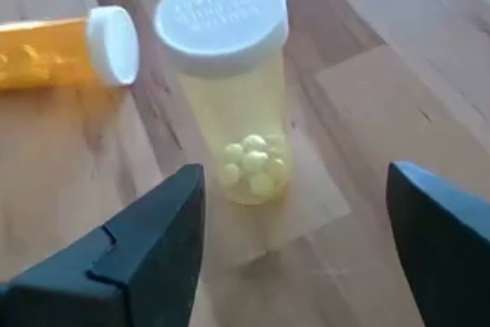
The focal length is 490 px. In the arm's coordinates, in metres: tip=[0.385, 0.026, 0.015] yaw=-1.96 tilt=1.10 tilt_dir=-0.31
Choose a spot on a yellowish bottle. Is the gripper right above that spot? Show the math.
Yellowish bottle: at (224, 85)
Where the gripper would land: (310, 231)
Error right in the image ≈ -0.013 m
Error up in the image ≈ 0.005 m
Image right, in the arm's axes = (cos(yaw), sin(yaw)) = (cos(-1.96), sin(-1.96)) = (-0.379, -0.925)
Image up, in the arm's axes = (-sin(yaw), cos(yaw)) = (0.925, -0.379)
Move = error right · image right + error up · image up = -0.013 · (-0.379, -0.925) + 0.005 · (0.925, -0.379) = (0.010, 0.010) m
New position = tip + move = (0.385, 0.026) + (0.010, 0.010) = (0.395, 0.036) m
Length of the move = √(0.010² + 0.010²) = 0.014 m
Lined up (within 0.02 m)? 0.014 < 0.02, so yes
